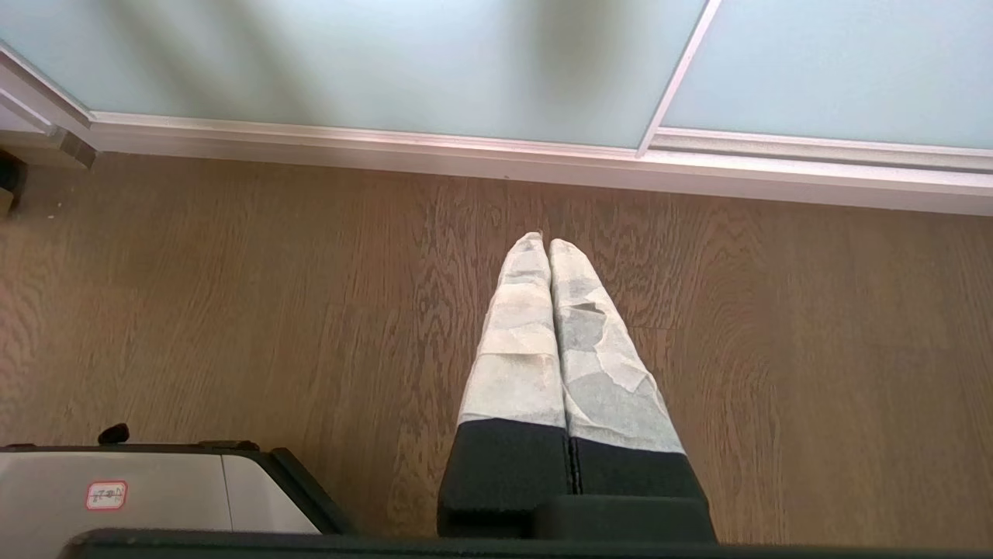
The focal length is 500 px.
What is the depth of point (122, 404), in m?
0.672
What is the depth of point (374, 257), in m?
0.738
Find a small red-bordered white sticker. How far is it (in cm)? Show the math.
Location: (108, 491)
Edge pixels: (87, 496), (126, 494)
Apparent span = sqrt((126 - 87)^2 + (496 - 494)^2) = 39 px
Real span ≈ 3.2 cm
Distance = focal length * real span / apparent span = 500 * 3.2 / 39 = 41.0 cm
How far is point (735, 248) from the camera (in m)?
0.751
